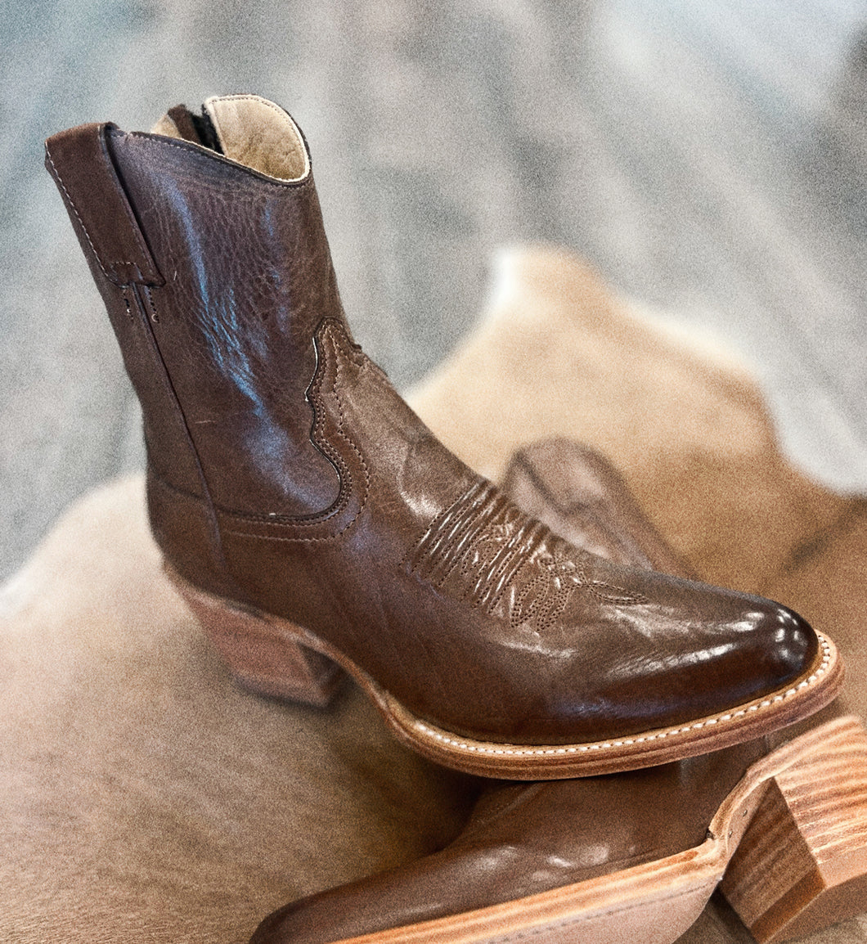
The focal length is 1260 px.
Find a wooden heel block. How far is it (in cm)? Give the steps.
Pixel: (263, 650)
Endpoints: (169, 575), (331, 698)
Apparent span = √((331 − 169)² + (698 − 575)²) = 203 px
Physical span ≈ 8.7 cm
Depth = focal length × physical span ÷ apparent span = 1260 × 8.7 ÷ 203 = 54.0 cm
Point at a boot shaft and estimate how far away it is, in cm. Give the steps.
Pixel: (213, 298)
Endpoints: (165, 124), (270, 513)
Apparent span = √((270 − 165)² + (513 − 124)²) = 403 px
Physical span ≈ 14.2 cm
Depth = focal length × physical span ÷ apparent span = 1260 × 14.2 ÷ 403 = 44.4 cm
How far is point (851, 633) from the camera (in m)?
0.590
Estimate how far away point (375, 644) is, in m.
0.486
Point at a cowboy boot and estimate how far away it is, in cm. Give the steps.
Pixel: (380, 492)
Endpoints: (47, 164), (675, 758)
Apparent span = √((675 − 47)² + (758 − 164)²) = 864 px
Physical span ≈ 31.8 cm
Depth = focal length × physical span ÷ apparent span = 1260 × 31.8 ÷ 864 = 46.4 cm
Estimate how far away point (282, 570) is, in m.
0.492
